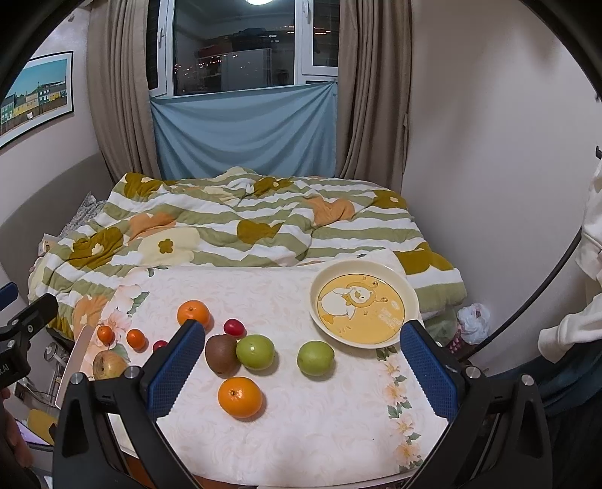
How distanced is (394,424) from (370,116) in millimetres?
1459

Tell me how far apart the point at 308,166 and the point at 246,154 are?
447 millimetres

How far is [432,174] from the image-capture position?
995 millimetres

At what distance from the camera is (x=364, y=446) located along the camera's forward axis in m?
0.219

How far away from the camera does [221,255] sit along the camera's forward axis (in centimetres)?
79.6

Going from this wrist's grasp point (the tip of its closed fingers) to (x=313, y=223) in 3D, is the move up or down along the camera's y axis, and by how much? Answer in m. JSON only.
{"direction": "up", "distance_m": 0.175}

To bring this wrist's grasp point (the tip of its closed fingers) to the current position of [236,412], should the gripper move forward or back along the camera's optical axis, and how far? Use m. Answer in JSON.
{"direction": "forward", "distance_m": 0.104}

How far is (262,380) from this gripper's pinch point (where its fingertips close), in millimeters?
231

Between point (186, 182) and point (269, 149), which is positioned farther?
point (269, 149)

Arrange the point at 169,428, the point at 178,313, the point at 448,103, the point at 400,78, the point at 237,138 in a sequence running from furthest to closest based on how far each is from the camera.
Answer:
the point at 237,138, the point at 400,78, the point at 448,103, the point at 178,313, the point at 169,428

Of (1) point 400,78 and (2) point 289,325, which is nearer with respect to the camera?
(2) point 289,325

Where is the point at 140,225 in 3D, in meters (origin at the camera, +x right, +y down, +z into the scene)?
(-0.736, -0.145, 0.864)

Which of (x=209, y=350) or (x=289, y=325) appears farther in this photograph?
(x=289, y=325)

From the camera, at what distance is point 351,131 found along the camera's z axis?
4.194ft

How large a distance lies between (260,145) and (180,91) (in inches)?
29.77

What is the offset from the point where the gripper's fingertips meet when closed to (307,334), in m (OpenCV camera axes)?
(0.010, 0.090, 0.236)

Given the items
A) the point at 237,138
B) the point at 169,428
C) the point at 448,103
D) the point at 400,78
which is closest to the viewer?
the point at 169,428

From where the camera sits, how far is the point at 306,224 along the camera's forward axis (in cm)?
89.1

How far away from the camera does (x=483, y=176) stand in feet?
2.066

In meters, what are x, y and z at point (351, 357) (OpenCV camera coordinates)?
(0.078, 0.156, 0.332)

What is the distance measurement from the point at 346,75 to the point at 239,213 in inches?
39.41

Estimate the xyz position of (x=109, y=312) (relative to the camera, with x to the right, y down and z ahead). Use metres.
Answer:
(-0.419, 0.121, 0.365)

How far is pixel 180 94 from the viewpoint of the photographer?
1156 millimetres

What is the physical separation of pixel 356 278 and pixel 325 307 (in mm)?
97

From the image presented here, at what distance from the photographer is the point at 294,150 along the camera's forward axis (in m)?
1.486

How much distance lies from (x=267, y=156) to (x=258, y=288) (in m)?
1.310

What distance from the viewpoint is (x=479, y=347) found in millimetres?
490
